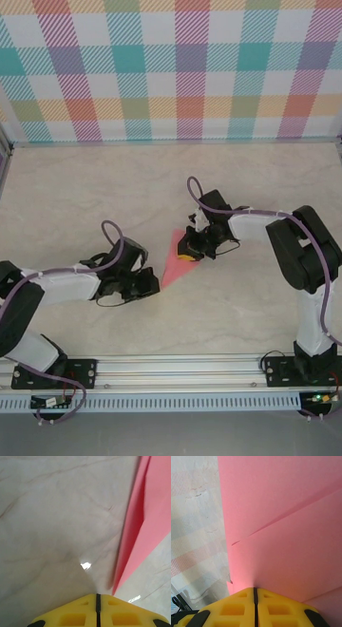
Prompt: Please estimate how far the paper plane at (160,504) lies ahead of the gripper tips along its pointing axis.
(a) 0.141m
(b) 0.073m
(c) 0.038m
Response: c

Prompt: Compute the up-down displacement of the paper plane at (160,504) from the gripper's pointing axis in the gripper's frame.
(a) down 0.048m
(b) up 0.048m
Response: b

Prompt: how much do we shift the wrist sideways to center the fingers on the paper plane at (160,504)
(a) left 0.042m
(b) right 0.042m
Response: b

